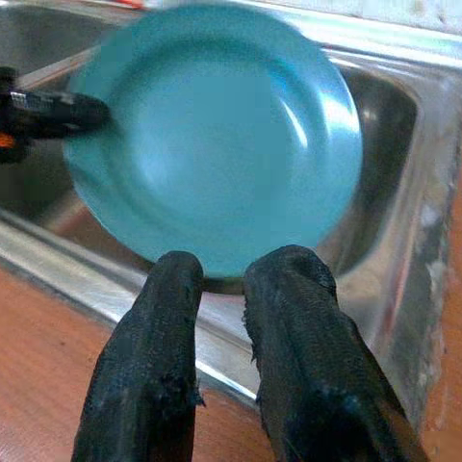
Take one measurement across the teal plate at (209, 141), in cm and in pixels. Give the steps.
Actual size ~ 22.1 cm
Edge pixels: (67, 141), (361, 141)
Apparent size = 361 - 67 = 294 px
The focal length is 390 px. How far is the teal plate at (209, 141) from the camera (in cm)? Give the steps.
Depth = focal length * actual size / apparent size = 390 * 22.1 / 294 = 29.3 cm
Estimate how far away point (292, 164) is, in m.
0.30
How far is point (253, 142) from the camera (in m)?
0.31
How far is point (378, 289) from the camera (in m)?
0.19
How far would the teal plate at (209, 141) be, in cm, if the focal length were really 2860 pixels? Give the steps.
Depth = focal length * actual size / apparent size = 2860 * 22.1 / 294 = 215.0 cm
